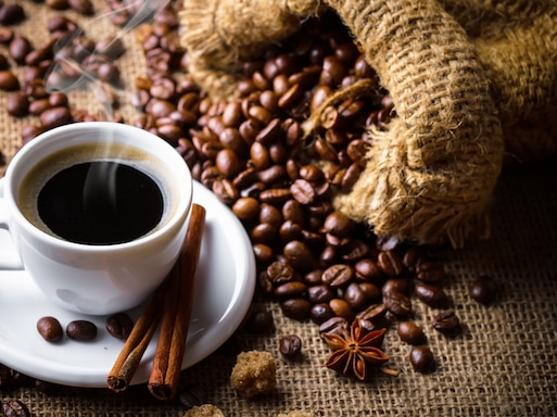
1. I want to know how far the white coffee cup located at (x=80, y=261) is from the cup rim located at (x=99, y=126). Use cm. Tell me briefly.
Just about 6.0 centimeters.
2. How wide is the brown sugar cube located at (x=254, y=374) from the gripper's point of view in cm? Tell me briefly.
1.9 centimeters or so.
3. What's the grasp width for the star anise located at (x=355, y=350) in cm? Tell me briefly.
Around 2.4 centimeters across.
4. Camera-to-white saucer range in cm? Tell me briefly.
About 44.9 centimeters from the camera.
